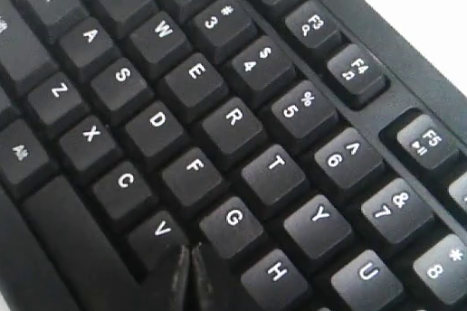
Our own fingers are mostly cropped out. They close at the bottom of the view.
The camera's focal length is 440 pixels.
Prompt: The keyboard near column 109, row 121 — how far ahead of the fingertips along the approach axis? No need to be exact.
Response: 0.04 m

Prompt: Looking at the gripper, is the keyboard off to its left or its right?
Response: left

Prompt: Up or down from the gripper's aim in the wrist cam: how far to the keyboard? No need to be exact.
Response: up: 0.04 m

